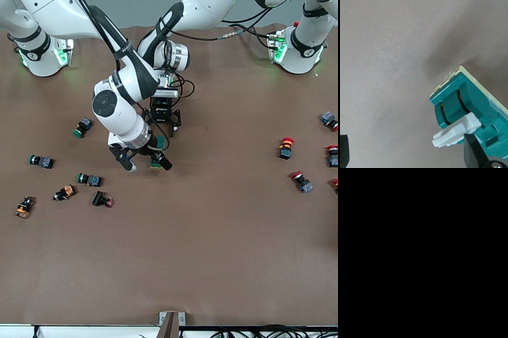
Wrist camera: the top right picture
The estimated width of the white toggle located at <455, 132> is 0.015 m.
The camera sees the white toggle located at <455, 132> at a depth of 0.161 m.
